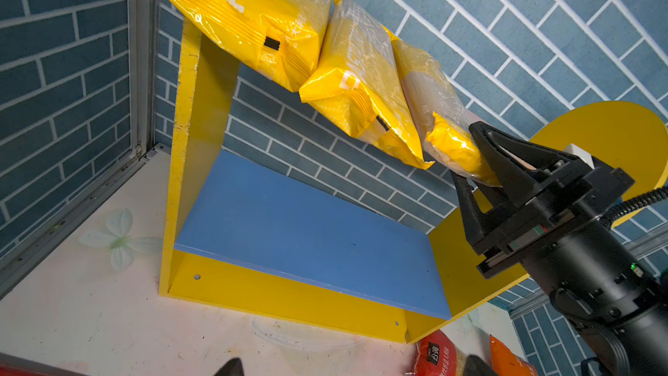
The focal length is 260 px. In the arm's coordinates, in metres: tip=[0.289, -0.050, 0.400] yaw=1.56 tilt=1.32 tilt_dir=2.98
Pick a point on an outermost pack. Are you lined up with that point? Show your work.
Outermost pack: pixel (442, 120)
Going straight down, the gripper lands: below the picture
Gap right in the picture ≈ 0.045 m
Gap up in the picture ≈ 0.140 m
Picture right, in the arm's axes = (cos(yaw), sin(yaw)) = (cos(1.56), sin(1.56)) = (0.011, 1.000)
Picture up, in the arm's axes = (-sin(yaw), cos(yaw)) = (-1.000, 0.011)
Move = gap right × picture right + gap up × picture up = 0.045 × (0.011, 1.000) + 0.140 × (-1.000, 0.011) = (-0.140, 0.047) m
New position = tip + move = (0.289, -0.050) + (-0.140, 0.047) = (0.149, -0.003) m
Distance to move = √((-0.140)² + 0.047²) = 0.148 m
Lined up (within 0.02 m)? 0.148 ≥ 0.02, so no
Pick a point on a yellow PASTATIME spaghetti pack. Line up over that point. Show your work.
Yellow PASTATIME spaghetti pack: pixel (255, 1)
Going straight down, the gripper lands: below the picture
Gap right in the picture ≈ -0.085 m
Gap up in the picture ≈ 0.148 m
Picture right, in the arm's axes = (cos(yaw), sin(yaw)) = (cos(1.56), sin(1.56)) = (0.011, 1.000)
Picture up, in the arm's axes = (-sin(yaw), cos(yaw)) = (-1.000, 0.011)
Move = gap right × picture right + gap up × picture up = -0.085 × (0.011, 1.000) + 0.148 × (-1.000, 0.011) = (-0.149, -0.083) m
New position = tip + move = (0.289, -0.050) + (-0.149, -0.083) = (0.140, -0.133) m
Distance to move = √((-0.149)² + (-0.083)²) = 0.171 m
Already lined up (within 0.02 m)? 0.171 ≥ 0.02, so no
